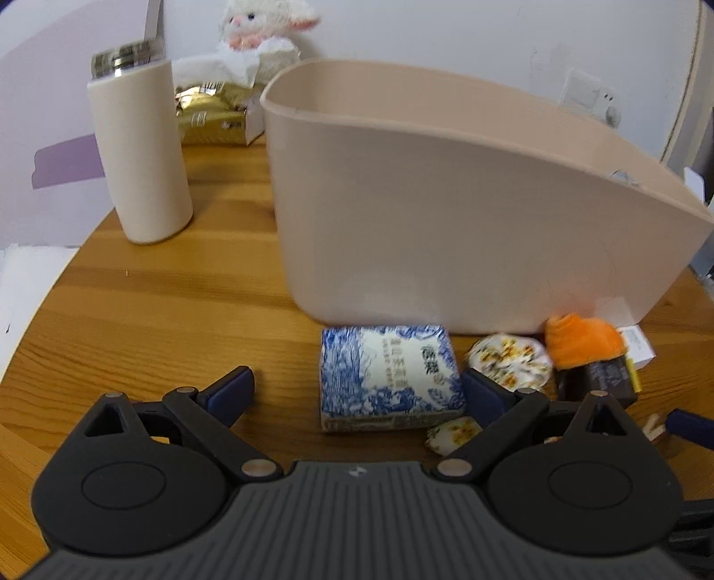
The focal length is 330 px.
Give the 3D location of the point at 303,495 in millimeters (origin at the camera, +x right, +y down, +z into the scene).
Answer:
(-10, 37, 52)

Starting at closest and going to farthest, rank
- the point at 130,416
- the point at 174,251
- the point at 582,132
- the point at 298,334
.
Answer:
the point at 130,416
the point at 298,334
the point at 174,251
the point at 582,132

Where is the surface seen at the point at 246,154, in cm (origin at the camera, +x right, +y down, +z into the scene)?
(-12.4, -15.0, 33.2)

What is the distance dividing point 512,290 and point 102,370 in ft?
0.710

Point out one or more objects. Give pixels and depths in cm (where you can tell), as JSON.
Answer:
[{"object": "large beige bin", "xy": [446, 214], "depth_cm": 11.0}, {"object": "blue-and-white tissue pack", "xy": [388, 376], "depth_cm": 13.5}, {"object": "gold tissue box", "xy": [215, 116], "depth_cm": 32.2}, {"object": "plush lamb", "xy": [259, 26], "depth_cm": 33.1}, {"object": "white thermos", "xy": [140, 152], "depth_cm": 16.7}, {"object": "dark box", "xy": [597, 386]}]

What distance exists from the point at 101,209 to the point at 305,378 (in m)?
0.614

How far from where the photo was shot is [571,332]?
140 mm

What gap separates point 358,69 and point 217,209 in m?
0.161

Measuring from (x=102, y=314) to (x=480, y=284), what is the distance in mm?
218

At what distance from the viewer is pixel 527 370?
146mm

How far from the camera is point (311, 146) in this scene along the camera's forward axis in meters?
0.096

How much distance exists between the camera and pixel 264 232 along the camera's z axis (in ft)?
0.764

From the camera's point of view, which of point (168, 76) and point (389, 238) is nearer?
point (389, 238)

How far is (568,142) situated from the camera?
254 millimetres

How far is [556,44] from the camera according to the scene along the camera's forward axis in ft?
1.320

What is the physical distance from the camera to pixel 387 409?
12.6 centimetres

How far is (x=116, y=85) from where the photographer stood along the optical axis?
0.127 metres

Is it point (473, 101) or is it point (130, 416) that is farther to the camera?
point (473, 101)
